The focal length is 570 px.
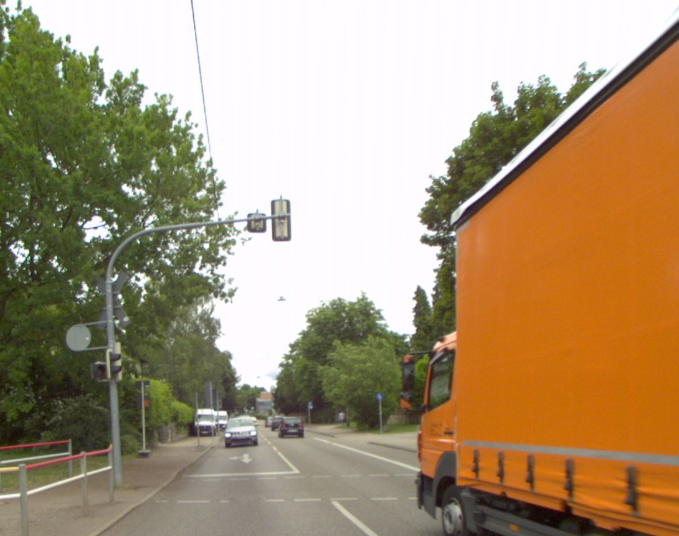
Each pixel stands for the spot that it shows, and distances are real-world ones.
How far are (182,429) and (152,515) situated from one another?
37.3m

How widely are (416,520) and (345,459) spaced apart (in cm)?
1045

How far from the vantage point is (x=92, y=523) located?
24.2 ft

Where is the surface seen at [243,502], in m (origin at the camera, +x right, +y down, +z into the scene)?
(-1.83, 4.36, 10.09)

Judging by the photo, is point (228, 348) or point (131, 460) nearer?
point (131, 460)

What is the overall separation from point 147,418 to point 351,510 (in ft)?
59.5

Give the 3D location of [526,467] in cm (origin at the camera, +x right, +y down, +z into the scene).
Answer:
(142, 152, 445)

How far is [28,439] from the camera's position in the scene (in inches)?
878

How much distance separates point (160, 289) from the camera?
46.3ft

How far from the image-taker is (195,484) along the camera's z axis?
42.5ft

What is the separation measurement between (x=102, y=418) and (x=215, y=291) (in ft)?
31.2

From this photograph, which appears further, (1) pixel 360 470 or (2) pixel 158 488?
(1) pixel 360 470

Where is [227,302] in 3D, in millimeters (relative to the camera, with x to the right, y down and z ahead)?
(-3413, 918, 16987)

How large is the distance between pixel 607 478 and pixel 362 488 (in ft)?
28.5

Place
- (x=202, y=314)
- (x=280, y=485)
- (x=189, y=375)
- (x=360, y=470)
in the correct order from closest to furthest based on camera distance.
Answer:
(x=280, y=485) → (x=360, y=470) → (x=189, y=375) → (x=202, y=314)

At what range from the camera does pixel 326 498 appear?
394 inches

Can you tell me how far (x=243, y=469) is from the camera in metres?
17.1

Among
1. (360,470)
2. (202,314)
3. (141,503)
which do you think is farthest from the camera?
(202,314)

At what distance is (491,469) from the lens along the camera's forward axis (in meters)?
5.28

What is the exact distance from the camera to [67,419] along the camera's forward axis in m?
21.9

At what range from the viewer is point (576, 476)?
12.6 ft

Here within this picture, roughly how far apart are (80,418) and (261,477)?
12.2m

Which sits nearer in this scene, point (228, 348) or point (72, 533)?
point (72, 533)
